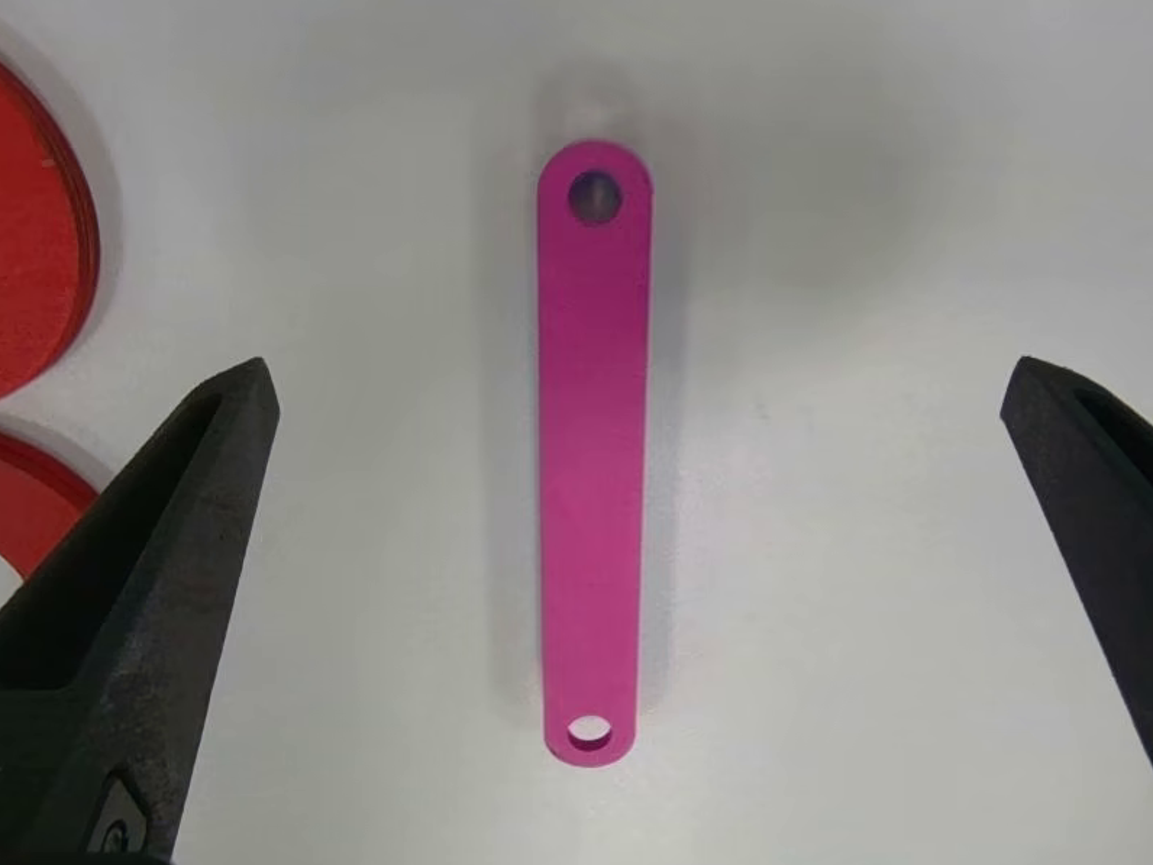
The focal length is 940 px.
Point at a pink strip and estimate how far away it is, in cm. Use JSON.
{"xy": [590, 254], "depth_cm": 16.2}
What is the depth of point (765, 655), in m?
0.209
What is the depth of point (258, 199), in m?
0.170
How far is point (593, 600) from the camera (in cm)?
19.1
